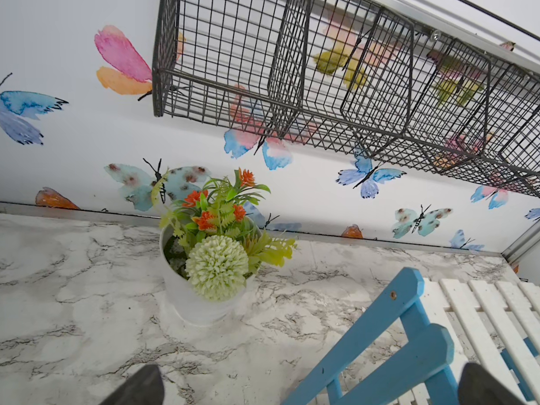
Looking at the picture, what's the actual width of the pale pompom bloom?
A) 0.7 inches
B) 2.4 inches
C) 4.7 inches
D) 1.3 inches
B) 2.4 inches
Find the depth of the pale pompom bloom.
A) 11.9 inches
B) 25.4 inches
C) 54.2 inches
A) 11.9 inches
